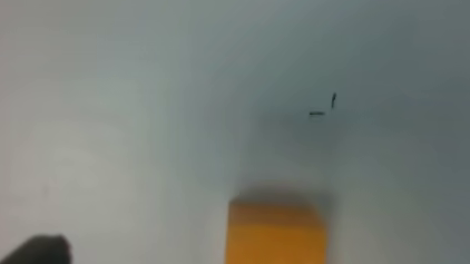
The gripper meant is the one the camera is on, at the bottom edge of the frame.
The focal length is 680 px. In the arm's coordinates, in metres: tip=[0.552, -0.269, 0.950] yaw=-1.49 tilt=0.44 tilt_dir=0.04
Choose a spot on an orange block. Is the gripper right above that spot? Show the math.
Orange block: pixel (276, 246)
Spot straight below the gripper: (261, 170)
Gap right in the picture ≈ 0.006 m
Gap up in the picture ≈ -0.028 m
Picture right, in the arm's axes = (cos(yaw), sin(yaw)) = (cos(-1.49), sin(-1.49)) = (0.081, -0.997)
Picture up, in the arm's axes = (-sin(yaw), cos(yaw)) = (0.997, 0.081)
Move = gap right × picture right + gap up × picture up = 0.006 × (0.081, -0.997) + (-0.028) × (0.997, 0.081) = (-0.027, -0.008) m
New position = tip + move = (0.552, -0.269) + (-0.027, -0.008) = (0.525, -0.277) m
Distance to move = √((-0.027)² + (-0.008)²) = 0.028 m
Lined up (within 0.02 m)? 0.028 ≥ 0.02, so no
